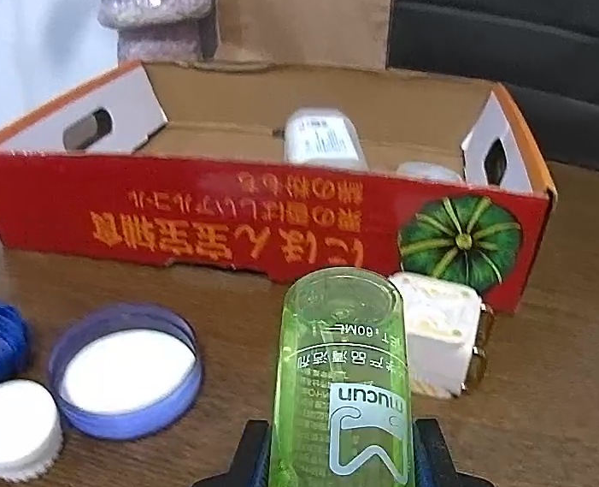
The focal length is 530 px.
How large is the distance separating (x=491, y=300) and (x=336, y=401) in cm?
17.5

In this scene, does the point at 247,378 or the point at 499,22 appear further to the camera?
the point at 499,22

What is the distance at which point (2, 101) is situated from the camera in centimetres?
79.4

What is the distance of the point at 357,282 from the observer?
0.413 ft

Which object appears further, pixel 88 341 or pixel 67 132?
pixel 67 132

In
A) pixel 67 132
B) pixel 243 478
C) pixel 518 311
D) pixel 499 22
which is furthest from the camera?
pixel 499 22

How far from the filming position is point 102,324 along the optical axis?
0.762ft

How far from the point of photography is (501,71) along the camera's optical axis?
17.21 inches

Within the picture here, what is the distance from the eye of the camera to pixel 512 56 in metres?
0.427

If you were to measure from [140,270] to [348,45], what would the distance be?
0.337 meters

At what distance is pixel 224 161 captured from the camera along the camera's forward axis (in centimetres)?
24.2

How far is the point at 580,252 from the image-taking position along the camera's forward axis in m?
0.310

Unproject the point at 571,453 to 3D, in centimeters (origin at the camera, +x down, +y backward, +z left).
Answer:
(8.3, -17.9, -10.9)

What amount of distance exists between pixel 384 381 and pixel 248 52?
1.718 ft

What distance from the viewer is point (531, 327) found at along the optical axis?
247 millimetres

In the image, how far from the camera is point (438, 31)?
441mm

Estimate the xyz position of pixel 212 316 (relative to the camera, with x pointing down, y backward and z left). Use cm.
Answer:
(3.5, -25.5, 4.3)

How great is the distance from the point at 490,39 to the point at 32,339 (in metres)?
0.426

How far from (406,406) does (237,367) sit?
0.129m

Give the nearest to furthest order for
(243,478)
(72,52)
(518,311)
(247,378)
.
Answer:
(243,478)
(247,378)
(518,311)
(72,52)

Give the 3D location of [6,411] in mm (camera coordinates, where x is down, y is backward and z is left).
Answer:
(63, -177, 118)

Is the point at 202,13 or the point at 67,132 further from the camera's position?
the point at 202,13

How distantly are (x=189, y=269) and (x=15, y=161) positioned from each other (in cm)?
12.2
